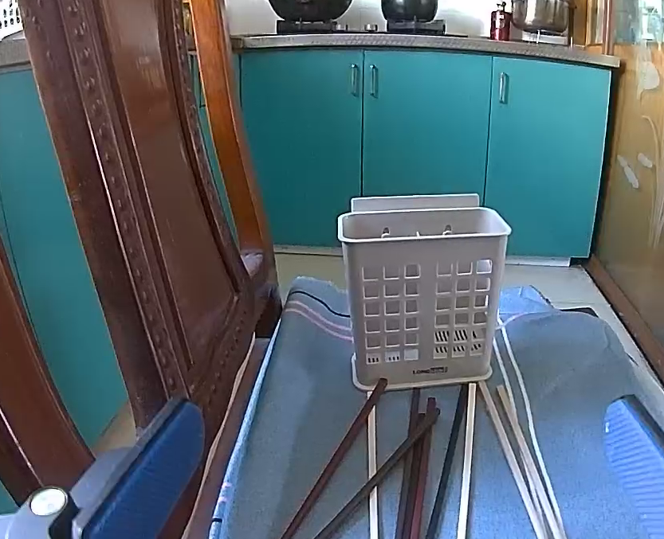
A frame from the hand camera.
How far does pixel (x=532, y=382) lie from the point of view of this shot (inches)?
I'd estimate 17.2 in.

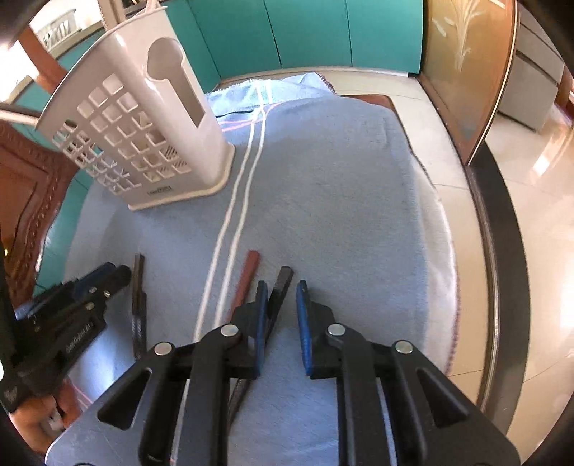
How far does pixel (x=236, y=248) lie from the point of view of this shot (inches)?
I'd estimate 6.0 in.

